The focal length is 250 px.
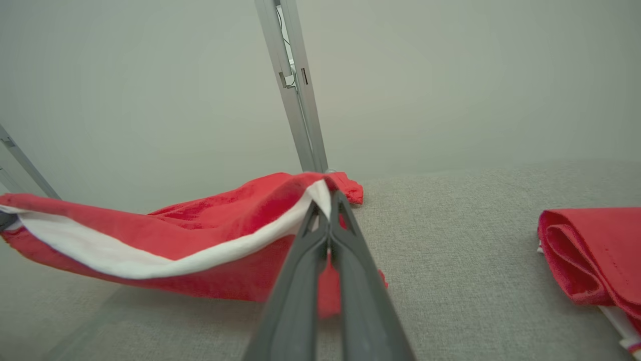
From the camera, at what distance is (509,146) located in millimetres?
575

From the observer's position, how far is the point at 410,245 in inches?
9.38

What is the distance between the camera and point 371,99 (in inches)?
22.27

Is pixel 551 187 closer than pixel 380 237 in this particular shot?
No

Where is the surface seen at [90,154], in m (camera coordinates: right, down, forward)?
(-0.732, -0.082, 0.760)

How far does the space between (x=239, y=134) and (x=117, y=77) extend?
13.32 inches

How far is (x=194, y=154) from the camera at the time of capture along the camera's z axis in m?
0.708

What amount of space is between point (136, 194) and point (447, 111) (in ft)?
3.209

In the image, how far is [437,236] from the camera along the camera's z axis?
243 mm

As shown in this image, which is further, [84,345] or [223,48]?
[223,48]

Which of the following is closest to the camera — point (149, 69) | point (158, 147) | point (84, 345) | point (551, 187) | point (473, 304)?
point (473, 304)

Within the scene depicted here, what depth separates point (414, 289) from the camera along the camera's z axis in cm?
20.0

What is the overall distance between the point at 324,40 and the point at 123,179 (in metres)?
0.776

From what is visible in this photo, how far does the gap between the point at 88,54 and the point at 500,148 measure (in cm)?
104.2

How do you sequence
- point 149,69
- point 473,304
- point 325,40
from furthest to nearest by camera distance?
1. point 149,69
2. point 325,40
3. point 473,304

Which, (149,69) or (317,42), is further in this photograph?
(149,69)

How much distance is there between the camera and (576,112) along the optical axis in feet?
1.689

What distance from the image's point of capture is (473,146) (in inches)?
23.20

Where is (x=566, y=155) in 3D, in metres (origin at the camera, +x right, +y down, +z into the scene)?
(0.582, -0.058, 0.565)

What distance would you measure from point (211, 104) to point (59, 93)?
0.465m

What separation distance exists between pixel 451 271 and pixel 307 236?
181mm

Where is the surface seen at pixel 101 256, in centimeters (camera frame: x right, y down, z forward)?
(-14.2, 5.0, 15.4)

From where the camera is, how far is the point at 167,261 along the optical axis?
153 mm
